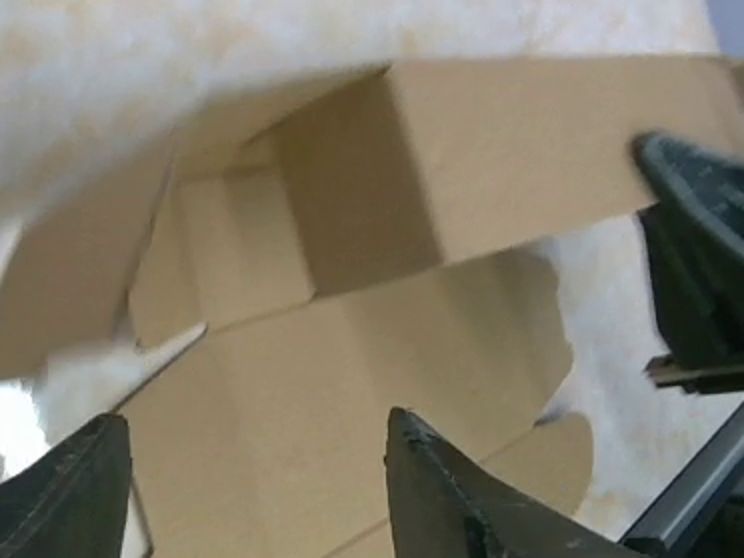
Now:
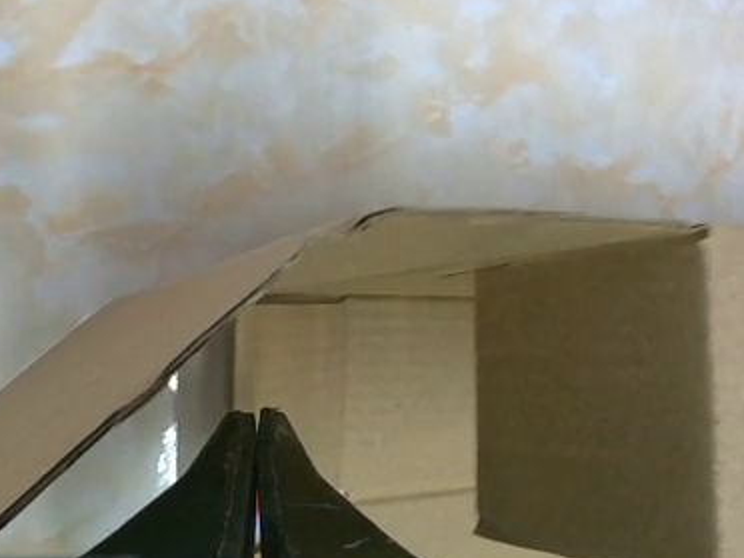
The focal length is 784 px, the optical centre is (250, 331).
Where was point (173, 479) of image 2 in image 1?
[76, 368]
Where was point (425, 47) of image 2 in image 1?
[162, 29]
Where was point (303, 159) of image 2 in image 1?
[100, 123]
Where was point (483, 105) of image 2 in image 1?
[215, 62]
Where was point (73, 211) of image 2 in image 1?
out of view
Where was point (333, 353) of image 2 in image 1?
[162, 254]
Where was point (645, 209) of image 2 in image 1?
hidden
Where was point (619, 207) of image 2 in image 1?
hidden
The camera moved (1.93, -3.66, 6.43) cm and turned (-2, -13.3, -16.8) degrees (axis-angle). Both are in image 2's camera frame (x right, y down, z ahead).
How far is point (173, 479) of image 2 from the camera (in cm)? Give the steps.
Match in image 1: (76, 368)
Lens distortion: small
Corrected for the turn = (76, 368) rotated by (2, 13.3, 16.8) degrees = (259, 316)
Parallax in y = 316 - 479 = -163 px
Pixels from centre = 316 - 331 = -15 px
Depth = (focal length × move down - pixels from centre × move ahead) / parallax = (784 × (-3.66) - (-15) × 6.43) / (-163) = (-2869.44 - (-96.45)) / (-163) = -2772.99 / (-163) = 17.0 cm
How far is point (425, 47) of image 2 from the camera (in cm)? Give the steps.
Match in image 1: (162, 29)
Lens distortion: small
Corrected for the turn = (162, 29) rotated by (2, 13.3, 16.8) degrees = (440, 7)
Parallax in y = 7 - 47 = -40 px
Pixels from centre = 7 - 331 = -324 px
Depth = (focal length × move down - pixels from centre × move ahead) / parallax = (784 × (-3.66) - (-324) × 6.43) / (-40) = (-2869.44 - (-2083.32)) / (-40) = -786.12 / (-40) = 19.7 cm
